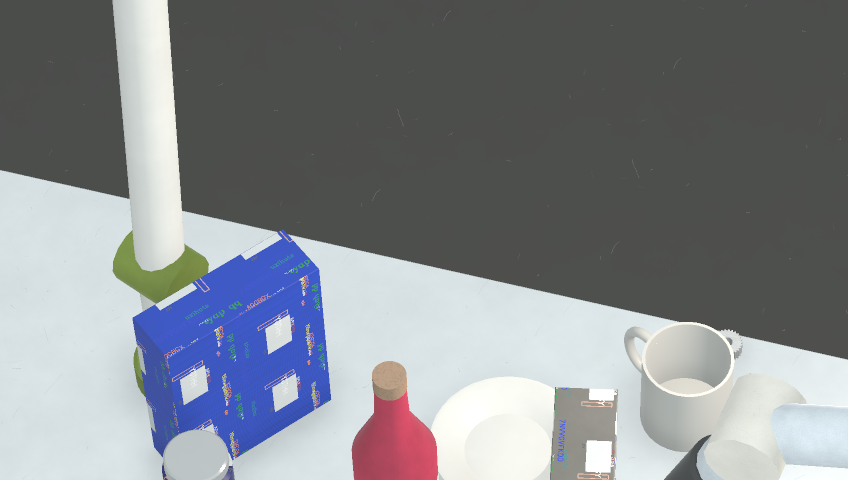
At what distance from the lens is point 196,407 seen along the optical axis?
122.50 inches

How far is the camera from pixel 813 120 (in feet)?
14.465

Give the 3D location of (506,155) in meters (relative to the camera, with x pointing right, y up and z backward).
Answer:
(0.108, 0.110, -4.389)

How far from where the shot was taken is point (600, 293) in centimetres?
424.8

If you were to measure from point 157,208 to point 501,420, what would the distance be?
1.376ft

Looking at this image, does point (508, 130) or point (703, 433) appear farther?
point (508, 130)

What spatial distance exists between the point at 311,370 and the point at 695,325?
0.366 m

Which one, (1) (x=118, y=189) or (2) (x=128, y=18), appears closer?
(2) (x=128, y=18)

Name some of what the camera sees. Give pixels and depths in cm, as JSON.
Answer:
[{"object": "plate", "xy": [496, 431], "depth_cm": 321.9}]

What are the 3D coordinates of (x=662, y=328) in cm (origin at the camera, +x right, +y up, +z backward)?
(22.5, -8.4, -317.9)

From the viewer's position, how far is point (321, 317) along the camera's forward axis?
3143mm

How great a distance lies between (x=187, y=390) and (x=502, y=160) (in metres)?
1.361

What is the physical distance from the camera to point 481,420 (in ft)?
10.588

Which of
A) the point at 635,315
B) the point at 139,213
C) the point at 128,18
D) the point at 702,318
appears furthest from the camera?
the point at 702,318

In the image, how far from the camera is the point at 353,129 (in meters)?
4.424

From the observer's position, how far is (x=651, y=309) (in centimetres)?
423.0

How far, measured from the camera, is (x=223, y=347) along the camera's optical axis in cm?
307.3

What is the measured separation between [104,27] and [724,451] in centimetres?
218.9
